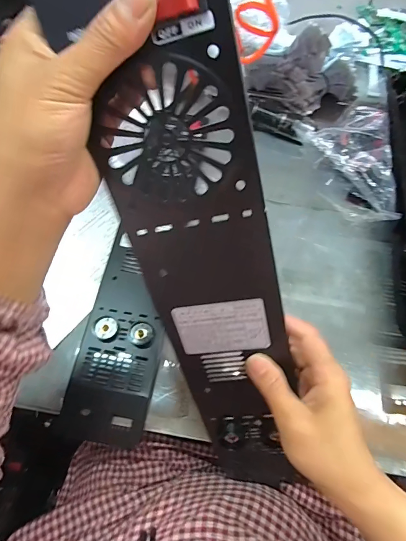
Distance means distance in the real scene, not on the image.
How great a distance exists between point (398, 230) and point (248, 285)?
1.128 ft

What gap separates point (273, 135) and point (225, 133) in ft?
1.54

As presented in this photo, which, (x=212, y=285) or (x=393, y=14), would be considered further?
(x=393, y=14)

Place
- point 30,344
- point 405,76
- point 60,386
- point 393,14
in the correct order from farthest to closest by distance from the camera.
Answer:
1. point 393,14
2. point 405,76
3. point 60,386
4. point 30,344

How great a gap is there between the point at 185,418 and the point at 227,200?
0.30m

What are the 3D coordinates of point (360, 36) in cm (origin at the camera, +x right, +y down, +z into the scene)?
(30.2, -44.8, 64.9)

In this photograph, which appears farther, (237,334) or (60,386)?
(60,386)

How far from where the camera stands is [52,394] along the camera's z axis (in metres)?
0.42

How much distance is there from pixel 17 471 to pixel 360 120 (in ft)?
2.73

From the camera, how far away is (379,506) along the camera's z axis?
0.25m

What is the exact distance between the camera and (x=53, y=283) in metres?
0.52

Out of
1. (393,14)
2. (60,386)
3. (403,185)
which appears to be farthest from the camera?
(393,14)

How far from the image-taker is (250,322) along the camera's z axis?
271mm

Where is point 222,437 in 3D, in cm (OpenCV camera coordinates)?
(2.0, 16.5, 35.2)

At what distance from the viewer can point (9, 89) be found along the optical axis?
0.555 ft

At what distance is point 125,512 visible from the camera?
425 mm

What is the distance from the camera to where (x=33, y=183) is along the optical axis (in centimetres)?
17.5

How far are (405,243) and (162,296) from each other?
0.37 m

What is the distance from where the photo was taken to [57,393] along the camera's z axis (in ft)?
1.38

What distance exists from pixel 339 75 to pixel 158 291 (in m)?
0.59

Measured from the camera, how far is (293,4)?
0.81 meters

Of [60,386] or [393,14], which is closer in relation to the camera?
[60,386]

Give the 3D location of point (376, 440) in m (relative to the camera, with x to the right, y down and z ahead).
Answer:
(0.201, 0.197, 0.408)
